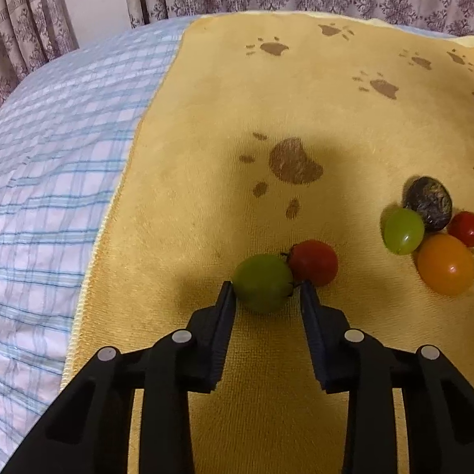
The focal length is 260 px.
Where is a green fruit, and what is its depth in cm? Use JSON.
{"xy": [263, 287], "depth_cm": 11.4}
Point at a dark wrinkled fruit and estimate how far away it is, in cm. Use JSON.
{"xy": [428, 202], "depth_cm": 15.0}
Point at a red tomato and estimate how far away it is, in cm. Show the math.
Position in the image: (313, 262)
Edges: (288, 256), (338, 269)
Apparent size = √((338 - 288)² + (269 - 256)²) = 52 px
Actual size ≈ 2.8 cm
Depth = focal length × actual size / apparent size = 260 × 2.8 / 52 = 14.0 cm
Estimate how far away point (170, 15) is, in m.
0.51
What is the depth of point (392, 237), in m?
0.14
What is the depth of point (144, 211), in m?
0.16
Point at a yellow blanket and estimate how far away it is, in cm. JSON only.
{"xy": [207, 115], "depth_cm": 20.6}
